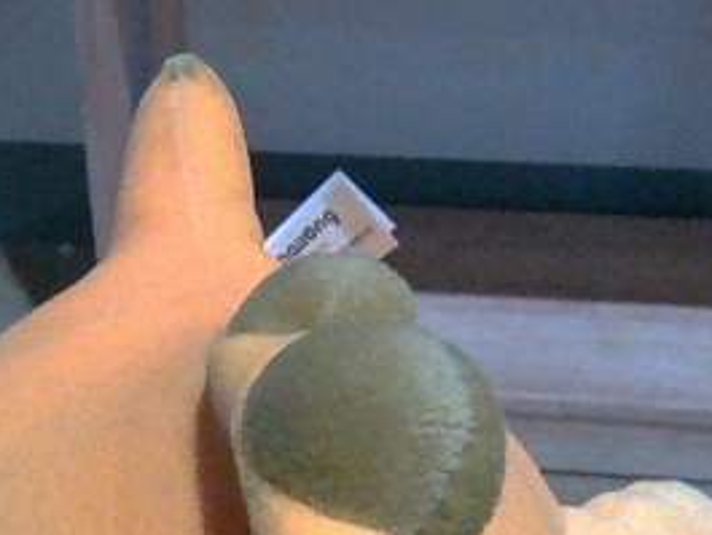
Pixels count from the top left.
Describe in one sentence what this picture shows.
A close-up of what looks like an orange-yellow soft toy with rounded olive-green parts and a small white tag, against a blurry grey and brown background.
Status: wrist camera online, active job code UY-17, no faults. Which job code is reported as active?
UY-17
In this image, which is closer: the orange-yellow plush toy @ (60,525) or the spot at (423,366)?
the spot at (423,366)
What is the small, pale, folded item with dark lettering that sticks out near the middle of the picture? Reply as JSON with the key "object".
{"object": "tag"}
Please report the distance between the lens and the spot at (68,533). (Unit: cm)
~12.8 centimeters
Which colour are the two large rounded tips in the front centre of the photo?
Dark olive green
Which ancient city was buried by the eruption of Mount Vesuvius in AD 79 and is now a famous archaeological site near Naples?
The city was Pompeii.
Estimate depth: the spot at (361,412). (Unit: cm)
~7.7 centimeters
